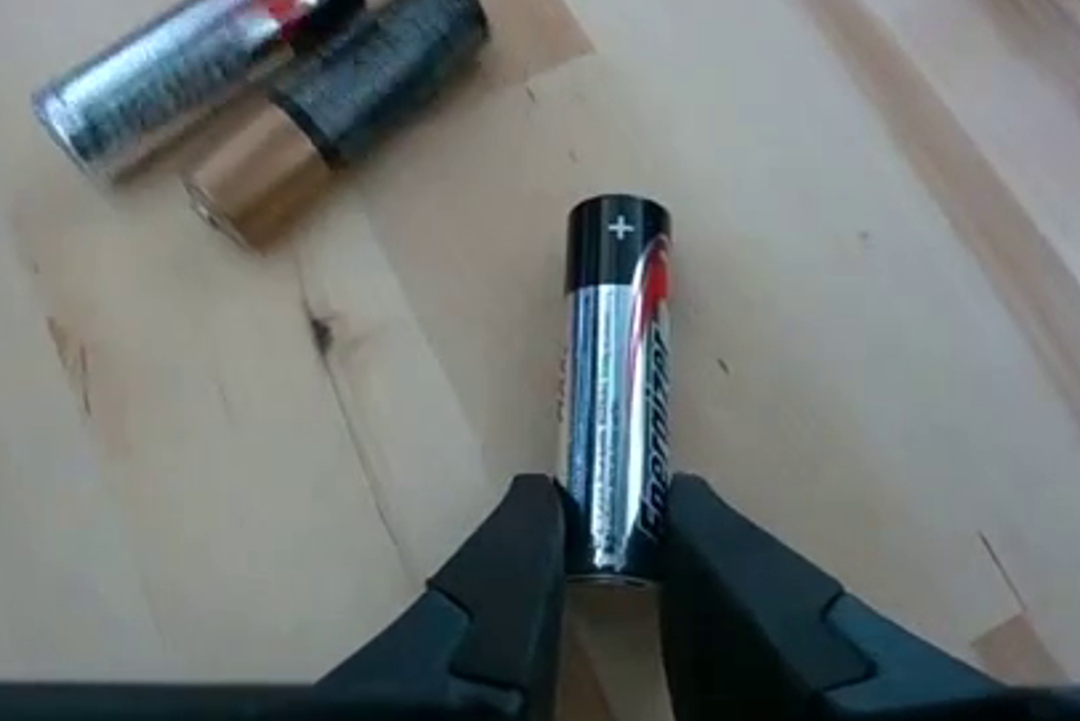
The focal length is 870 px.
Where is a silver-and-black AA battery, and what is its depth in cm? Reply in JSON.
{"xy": [615, 464], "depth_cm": 9.5}
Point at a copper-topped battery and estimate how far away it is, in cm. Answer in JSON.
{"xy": [373, 78], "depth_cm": 10.7}
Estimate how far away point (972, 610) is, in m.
0.100
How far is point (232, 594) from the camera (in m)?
0.099
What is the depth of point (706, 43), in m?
0.122
